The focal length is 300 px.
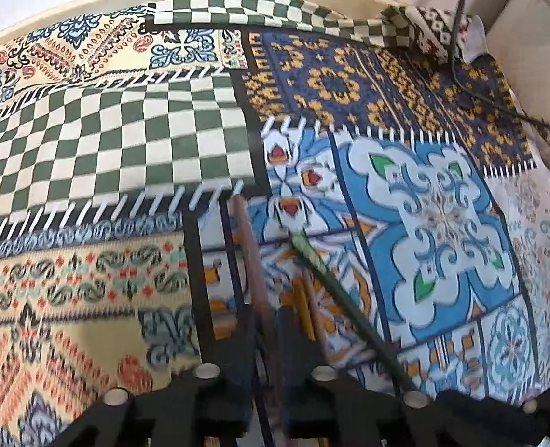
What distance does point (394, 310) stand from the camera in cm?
13.6

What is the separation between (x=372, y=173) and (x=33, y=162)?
0.207 m

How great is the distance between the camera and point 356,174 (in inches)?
6.56

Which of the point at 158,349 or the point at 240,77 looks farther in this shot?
the point at 240,77

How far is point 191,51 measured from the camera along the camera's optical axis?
0.637 ft

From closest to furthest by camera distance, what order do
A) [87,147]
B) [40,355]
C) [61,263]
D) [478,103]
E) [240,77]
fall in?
1. [40,355]
2. [61,263]
3. [87,147]
4. [240,77]
5. [478,103]

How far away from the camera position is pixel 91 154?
0.471 feet

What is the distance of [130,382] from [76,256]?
0.065 meters

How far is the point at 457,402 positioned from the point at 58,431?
18.2 cm

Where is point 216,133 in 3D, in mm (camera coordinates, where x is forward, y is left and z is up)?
(156, 32, 50)

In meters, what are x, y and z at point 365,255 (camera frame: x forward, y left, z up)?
(0.146, -0.046, -0.016)

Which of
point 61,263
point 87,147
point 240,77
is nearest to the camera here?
point 61,263

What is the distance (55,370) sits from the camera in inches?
3.74

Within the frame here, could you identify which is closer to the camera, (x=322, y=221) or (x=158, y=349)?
(x=158, y=349)

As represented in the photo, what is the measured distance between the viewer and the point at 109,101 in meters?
0.150

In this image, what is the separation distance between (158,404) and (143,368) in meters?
0.053

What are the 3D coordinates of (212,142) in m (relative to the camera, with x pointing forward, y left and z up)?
(0.156, 0.034, 0.045)

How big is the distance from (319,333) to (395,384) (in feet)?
0.159

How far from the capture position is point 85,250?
12.2 cm

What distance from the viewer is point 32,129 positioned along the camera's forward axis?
5.64 inches

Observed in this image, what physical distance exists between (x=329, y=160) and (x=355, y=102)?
68 millimetres

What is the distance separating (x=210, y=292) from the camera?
0.414 ft
